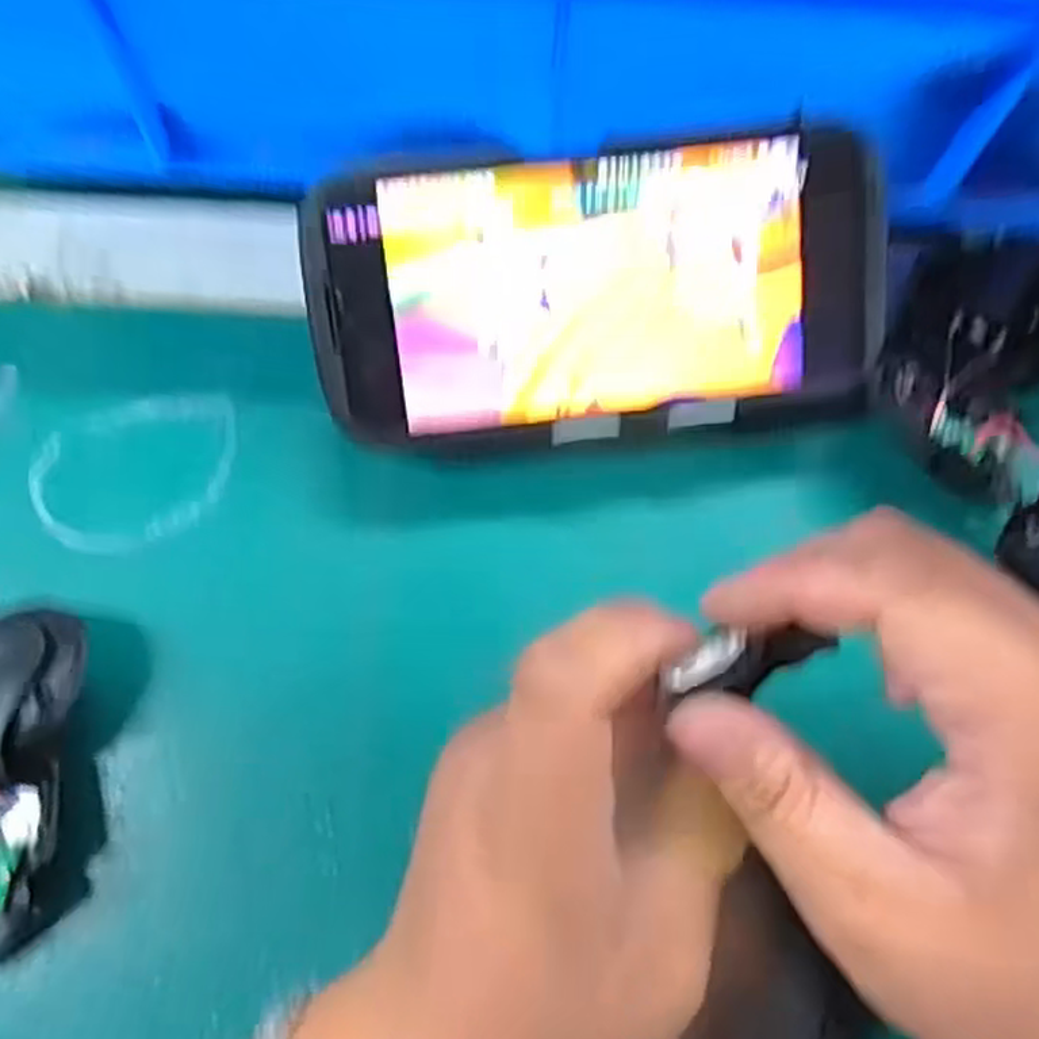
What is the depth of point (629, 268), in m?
0.287
